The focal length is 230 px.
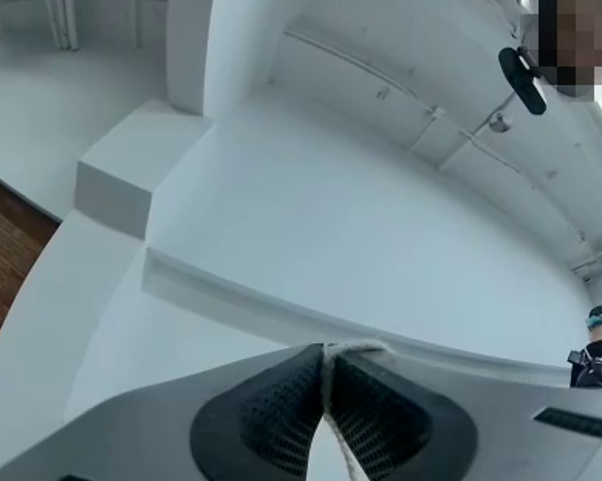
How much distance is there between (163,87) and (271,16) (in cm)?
92.3

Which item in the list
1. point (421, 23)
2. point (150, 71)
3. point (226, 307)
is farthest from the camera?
point (150, 71)

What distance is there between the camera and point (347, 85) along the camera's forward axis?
1.655 m

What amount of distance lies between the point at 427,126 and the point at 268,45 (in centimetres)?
141.1

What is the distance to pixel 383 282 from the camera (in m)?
1.200

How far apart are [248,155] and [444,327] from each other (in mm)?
1545

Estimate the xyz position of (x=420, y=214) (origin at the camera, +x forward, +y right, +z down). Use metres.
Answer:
(1.581, 0.874, -0.192)

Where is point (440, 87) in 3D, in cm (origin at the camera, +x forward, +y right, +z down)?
(155.8, 116.5, -130.8)

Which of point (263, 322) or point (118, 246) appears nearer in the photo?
point (118, 246)

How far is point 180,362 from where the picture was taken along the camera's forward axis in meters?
0.891

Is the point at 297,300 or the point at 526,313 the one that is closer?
the point at 297,300

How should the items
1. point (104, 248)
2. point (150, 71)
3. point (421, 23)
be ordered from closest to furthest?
point (104, 248) < point (421, 23) < point (150, 71)

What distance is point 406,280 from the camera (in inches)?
49.34

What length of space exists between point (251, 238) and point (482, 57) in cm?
220.0

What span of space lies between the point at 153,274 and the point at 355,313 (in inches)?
38.14

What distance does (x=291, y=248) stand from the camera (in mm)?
1132

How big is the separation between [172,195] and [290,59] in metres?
1.475

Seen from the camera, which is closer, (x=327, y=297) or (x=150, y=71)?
(x=327, y=297)

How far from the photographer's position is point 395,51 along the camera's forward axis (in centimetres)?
146.9

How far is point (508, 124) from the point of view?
4.214 ft

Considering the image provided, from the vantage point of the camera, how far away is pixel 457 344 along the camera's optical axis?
1152 mm

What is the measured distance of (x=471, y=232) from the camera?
5.644 feet

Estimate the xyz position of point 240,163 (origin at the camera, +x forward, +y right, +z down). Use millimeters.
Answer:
(1278, -347, -438)
